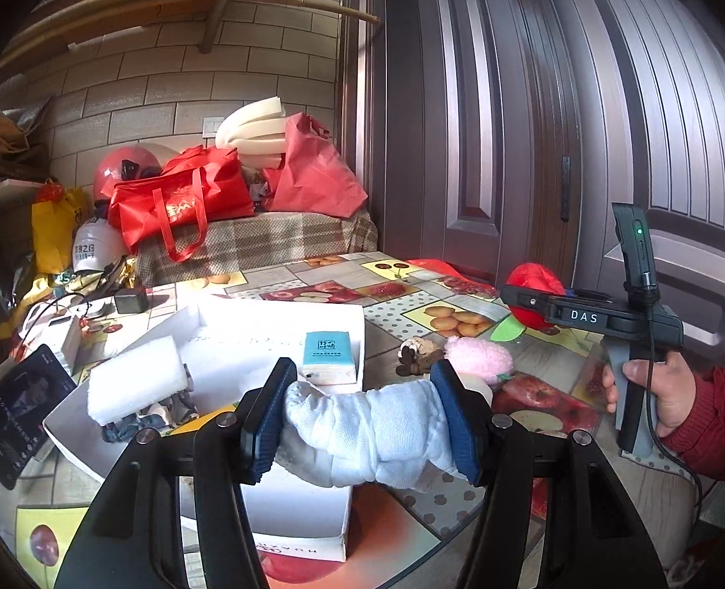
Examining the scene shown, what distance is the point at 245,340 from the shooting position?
13.88 inches

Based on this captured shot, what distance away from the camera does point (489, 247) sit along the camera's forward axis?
0.825 meters

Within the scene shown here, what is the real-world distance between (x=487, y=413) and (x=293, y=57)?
1389 millimetres

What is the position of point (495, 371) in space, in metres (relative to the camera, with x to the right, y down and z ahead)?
(0.131, 0.076, 0.255)

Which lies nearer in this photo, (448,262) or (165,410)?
(165,410)

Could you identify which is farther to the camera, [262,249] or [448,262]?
[448,262]

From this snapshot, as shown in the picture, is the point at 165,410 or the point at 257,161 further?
the point at 257,161

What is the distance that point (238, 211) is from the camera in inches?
28.88

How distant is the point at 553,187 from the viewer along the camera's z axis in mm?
496

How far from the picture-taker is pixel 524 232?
69.8 cm

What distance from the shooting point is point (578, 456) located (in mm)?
52

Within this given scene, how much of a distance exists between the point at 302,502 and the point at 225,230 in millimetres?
713

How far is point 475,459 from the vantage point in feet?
0.211

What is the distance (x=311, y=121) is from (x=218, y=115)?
39.2 cm

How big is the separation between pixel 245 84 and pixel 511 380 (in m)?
1.260

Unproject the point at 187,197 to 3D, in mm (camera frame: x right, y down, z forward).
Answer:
(-442, -247, 604)

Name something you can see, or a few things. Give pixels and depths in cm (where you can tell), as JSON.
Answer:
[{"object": "open white box", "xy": [301, 500], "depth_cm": 14.8}, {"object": "phone", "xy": [25, 407]}, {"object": "rolled white cloth", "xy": [371, 435], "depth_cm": 8.3}, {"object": "pink fluffy puff", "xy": [479, 360], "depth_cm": 26.0}]

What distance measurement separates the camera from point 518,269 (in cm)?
25.1
